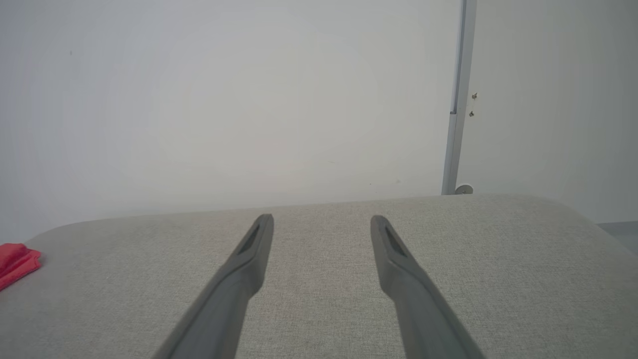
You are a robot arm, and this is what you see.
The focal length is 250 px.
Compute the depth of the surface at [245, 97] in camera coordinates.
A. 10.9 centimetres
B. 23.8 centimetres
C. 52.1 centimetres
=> C
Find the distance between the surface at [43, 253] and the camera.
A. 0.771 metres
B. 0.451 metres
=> B
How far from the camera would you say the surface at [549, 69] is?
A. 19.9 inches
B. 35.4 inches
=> A
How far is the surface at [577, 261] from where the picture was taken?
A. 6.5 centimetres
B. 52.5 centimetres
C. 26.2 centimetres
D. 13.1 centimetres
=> C
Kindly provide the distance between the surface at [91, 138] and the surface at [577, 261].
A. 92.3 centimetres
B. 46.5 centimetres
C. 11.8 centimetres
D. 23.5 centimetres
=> A
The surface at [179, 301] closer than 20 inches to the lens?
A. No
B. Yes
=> B
